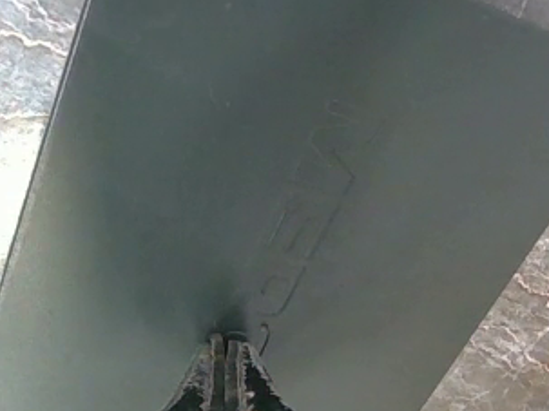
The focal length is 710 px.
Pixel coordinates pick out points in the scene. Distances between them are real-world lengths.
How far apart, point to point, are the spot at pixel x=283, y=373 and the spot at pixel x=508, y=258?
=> I'd say 53 millimeters.
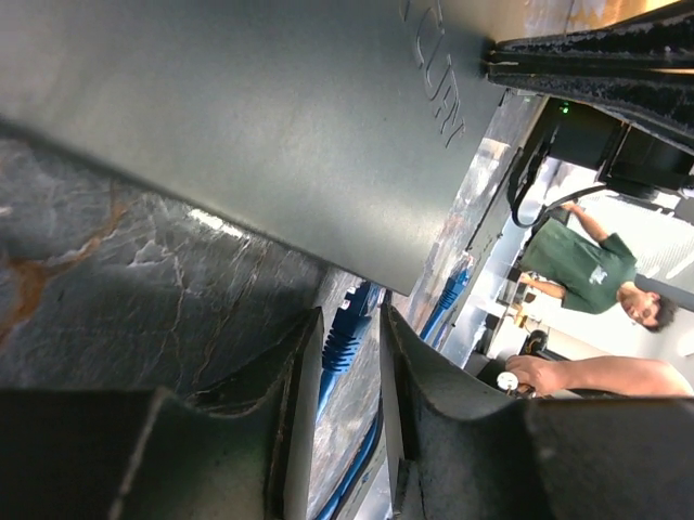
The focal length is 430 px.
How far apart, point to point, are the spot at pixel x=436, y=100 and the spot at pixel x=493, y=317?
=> I'd say 855 millimeters.
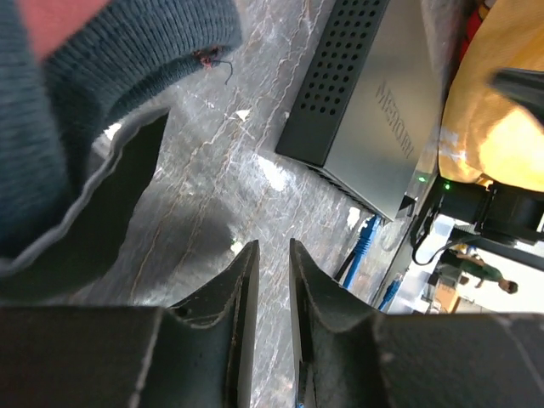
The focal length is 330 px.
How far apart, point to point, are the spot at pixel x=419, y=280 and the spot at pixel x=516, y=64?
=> I'd say 565 millimeters.
